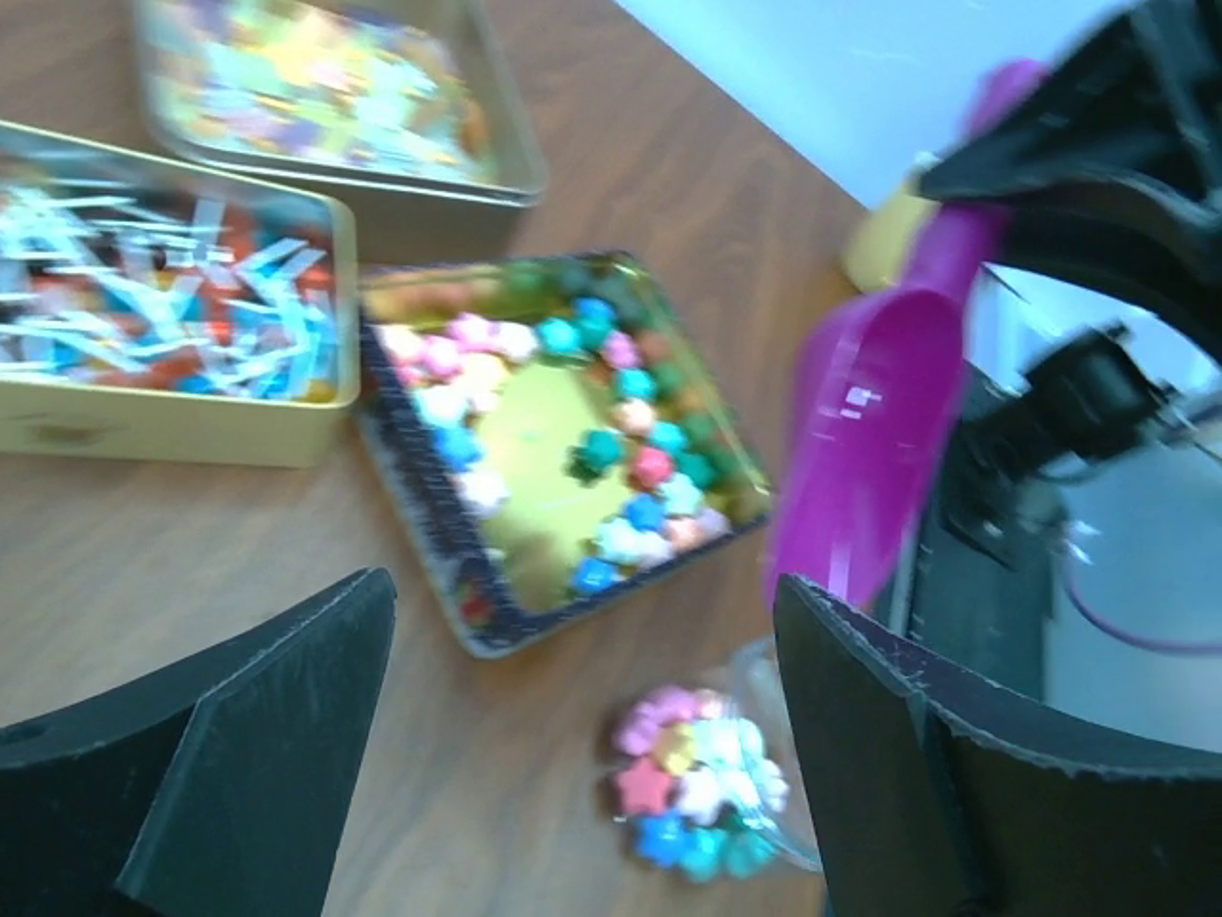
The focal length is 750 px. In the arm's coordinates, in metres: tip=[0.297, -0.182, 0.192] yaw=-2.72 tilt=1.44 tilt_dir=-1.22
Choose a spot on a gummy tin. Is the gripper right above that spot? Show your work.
Gummy tin: at (440, 191)
Going straight down, the gripper lands at: (384, 762)
Error right in the picture ~ -0.028 m (measured in the arm's xy plane; from this camera angle, the point appears right of the landing spot)
Error up in the picture ~ 0.258 m
Picture right, in the arm's axes = (cos(yaw), sin(yaw)) = (cos(-2.72), sin(-2.72)) = (-0.912, -0.409)
Picture up, in the arm's axes = (-sin(yaw), cos(yaw)) = (0.409, -0.912)
Move = error right * picture right + error up * picture up = -0.028 * (-0.912, -0.409) + 0.258 * (0.409, -0.912) = (0.131, -0.224) m
Goal = tip + move = (0.297, -0.182) + (0.131, -0.224) = (0.428, -0.406) m
Distance to move = sqrt(0.131**2 + (-0.224)**2) = 0.259 m
Lined up (within 0.02 m)? 0.259 >= 0.02, so no
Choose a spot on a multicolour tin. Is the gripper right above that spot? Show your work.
Multicolour tin: at (436, 556)
Going straight down, the gripper lands at: (384, 762)
Error right in the picture ~ 0.006 m
Error up in the picture ~ 0.081 m
Picture right, in the arm's axes = (cos(yaw), sin(yaw)) = (cos(-2.72), sin(-2.72)) = (-0.912, -0.409)
Picture up, in the arm's axes = (-sin(yaw), cos(yaw)) = (0.409, -0.912)
Move = error right * picture right + error up * picture up = 0.006 * (-0.912, -0.409) + 0.081 * (0.409, -0.912) = (0.028, -0.076) m
Goal = tip + move = (0.297, -0.182) + (0.028, -0.076) = (0.325, -0.258) m
Distance to move = sqrt(0.028**2 + (-0.076)**2) = 0.081 m
Lined up (within 0.02 m)? 0.081 >= 0.02, so no
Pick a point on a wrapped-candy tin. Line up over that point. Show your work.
Wrapped-candy tin: at (172, 432)
Going straight down, the gripper lands at: (384, 762)
Error right in the picture ~ -0.103 m
Error up in the picture ~ 0.103 m
Picture right, in the arm's axes = (cos(yaw), sin(yaw)) = (cos(-2.72), sin(-2.72)) = (-0.912, -0.409)
Picture up, in the arm's axes = (-sin(yaw), cos(yaw)) = (0.409, -0.912)
Move = error right * picture right + error up * picture up = -0.103 * (-0.912, -0.409) + 0.103 * (0.409, -0.912) = (0.136, -0.052) m
Goal = tip + move = (0.297, -0.182) + (0.136, -0.052) = (0.433, -0.234) m
Distance to move = sqrt(0.136**2 + (-0.052)**2) = 0.146 m
Already lined up (within 0.02 m)? 0.146 >= 0.02, so no
